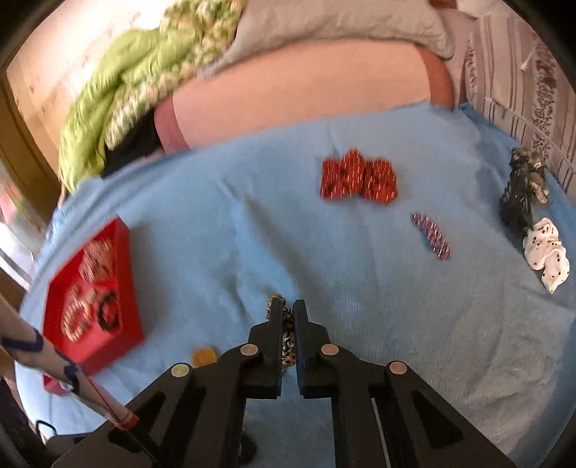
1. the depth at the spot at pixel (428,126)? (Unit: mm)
Around 316 mm.
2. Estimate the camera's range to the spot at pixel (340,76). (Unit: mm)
The camera is 371 mm from the spot at pixel (340,76).
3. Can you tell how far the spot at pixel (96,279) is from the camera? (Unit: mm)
About 239 mm.
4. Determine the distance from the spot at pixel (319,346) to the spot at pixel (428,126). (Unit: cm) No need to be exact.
Looks like 45 cm.
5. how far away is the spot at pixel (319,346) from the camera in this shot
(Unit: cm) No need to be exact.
The spot at pixel (319,346) sits about 9 cm away.
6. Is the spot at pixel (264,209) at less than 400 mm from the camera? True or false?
True
